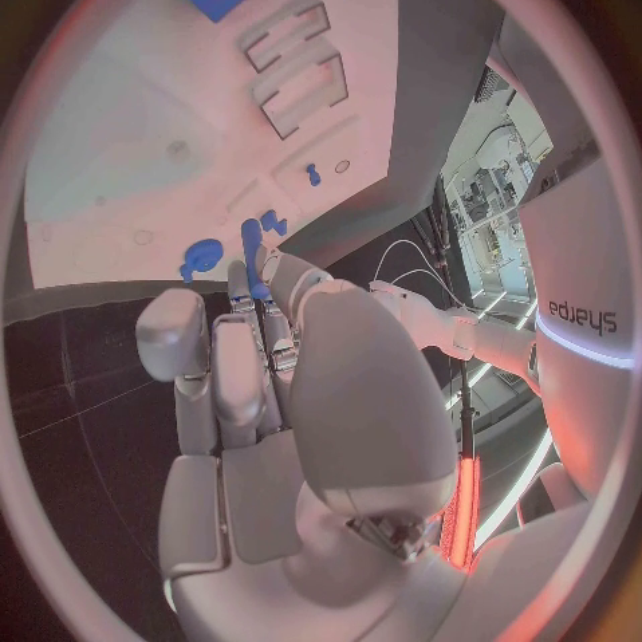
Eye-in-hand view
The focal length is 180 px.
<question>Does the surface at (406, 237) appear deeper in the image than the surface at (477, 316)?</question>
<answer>Yes.</answer>
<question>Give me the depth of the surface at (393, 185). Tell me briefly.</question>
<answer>34.0 centimetres or so.</answer>
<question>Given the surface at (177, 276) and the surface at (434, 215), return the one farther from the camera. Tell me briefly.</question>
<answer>I think the surface at (434, 215).</answer>
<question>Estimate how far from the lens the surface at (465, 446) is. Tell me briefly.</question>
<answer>It's about 45.5 centimetres away.</answer>
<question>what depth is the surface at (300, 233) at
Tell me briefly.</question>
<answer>Roughly 37.1 centimetres from the viewpoint.</answer>
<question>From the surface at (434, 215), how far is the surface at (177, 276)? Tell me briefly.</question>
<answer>I get 88.3 centimetres.</answer>
